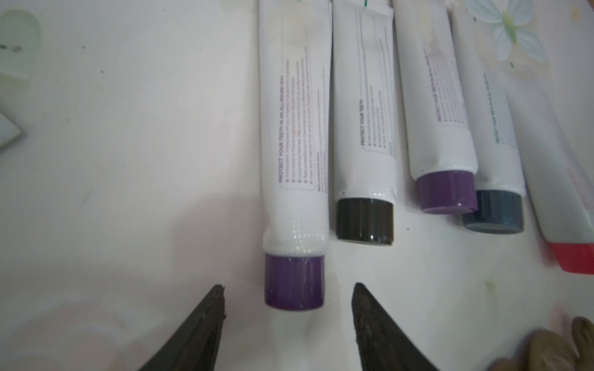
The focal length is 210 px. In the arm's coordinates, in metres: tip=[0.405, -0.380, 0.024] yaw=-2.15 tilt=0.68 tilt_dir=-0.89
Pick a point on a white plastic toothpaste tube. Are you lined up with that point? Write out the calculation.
White plastic toothpaste tube: at (295, 23)
Going straight down, the gripper lands at: (292, 298)
Offset right in the picture: about 0.001 m
Offset up in the picture: about 0.135 m
Picture right, in the arm's axes = (cos(yaw), sin(yaw)) = (cos(-2.15), sin(-2.15)) = (-0.547, -0.837)
Picture up, in the arm's axes = (-sin(yaw), cos(yaw)) = (0.837, -0.547)
Move = offset right * picture right + offset up * picture up = 0.001 * (-0.547, -0.837) + 0.135 * (0.837, -0.547) = (0.112, -0.075) m
Target = tip + move = (0.405, -0.380) + (0.112, -0.075) = (0.517, -0.455) m
Length of the move = sqrt(0.112^2 + (-0.075)^2) = 0.135 m
Lined up (within 0.02 m)? 0.135 >= 0.02, so no
